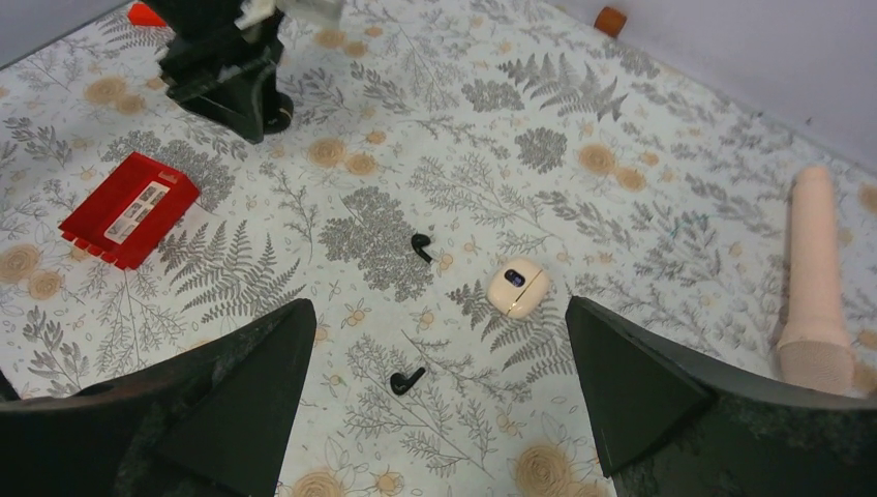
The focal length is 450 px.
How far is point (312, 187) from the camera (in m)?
0.46
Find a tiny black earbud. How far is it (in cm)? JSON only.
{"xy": [400, 383], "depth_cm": 36.2}
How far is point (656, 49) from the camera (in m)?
0.56
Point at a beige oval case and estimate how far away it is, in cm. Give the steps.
Pixel: (513, 299)
Edges: (497, 308), (539, 267)
Span in pixels = √((539 − 497)² + (308 − 267)²) = 59 px
Actual span ≈ 5.3 cm
Distance from the camera = focal length × actual span ÷ span in pixels = 450 × 5.3 ÷ 59 = 40.4 cm
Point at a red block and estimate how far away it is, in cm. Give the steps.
Pixel: (117, 227)
Edges: (100, 185), (160, 239)
Span in pixels = √((160 − 100)² + (239 − 185)²) = 81 px
Actual span ≈ 7.5 cm
Distance from the camera = focal length × actual span ÷ span in pixels = 450 × 7.5 ÷ 81 = 41.7 cm
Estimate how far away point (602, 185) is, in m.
0.46
